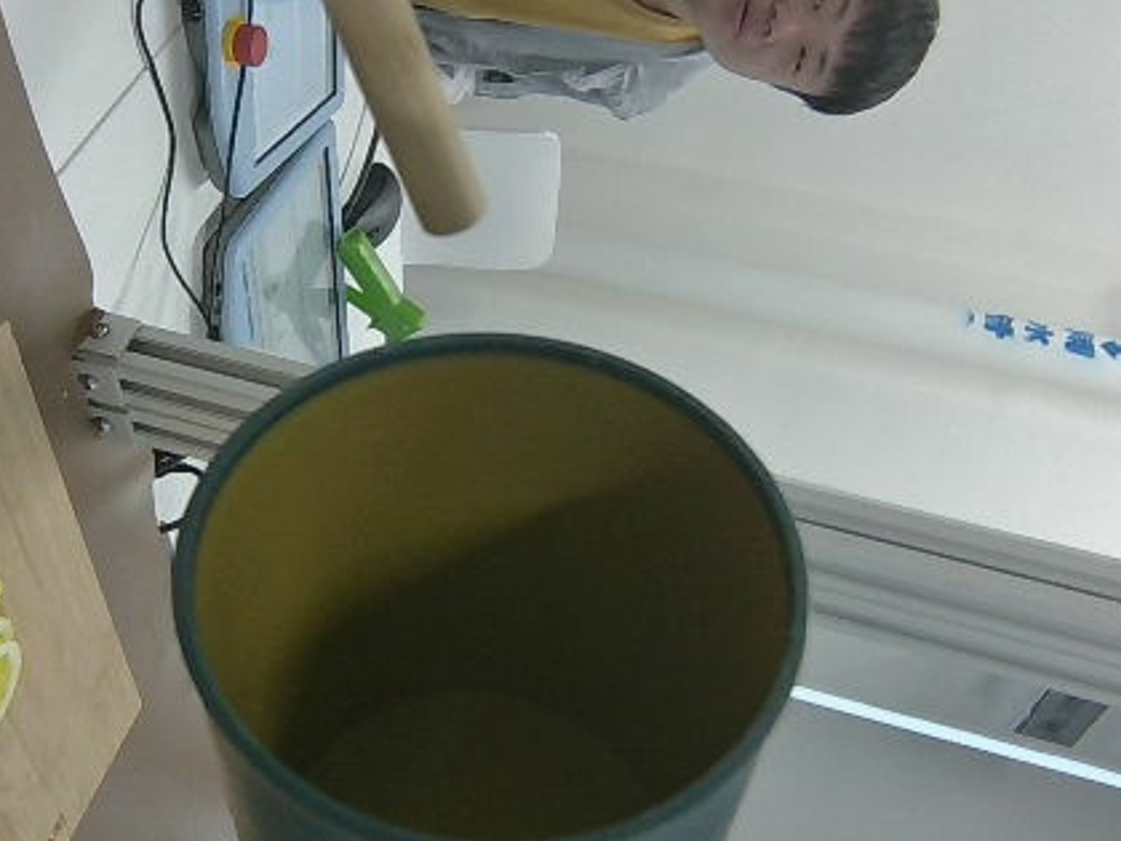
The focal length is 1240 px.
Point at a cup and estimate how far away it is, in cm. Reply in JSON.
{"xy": [489, 575], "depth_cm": 20.1}
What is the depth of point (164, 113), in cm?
85.7
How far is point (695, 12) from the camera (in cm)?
143.8
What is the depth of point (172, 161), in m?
0.884
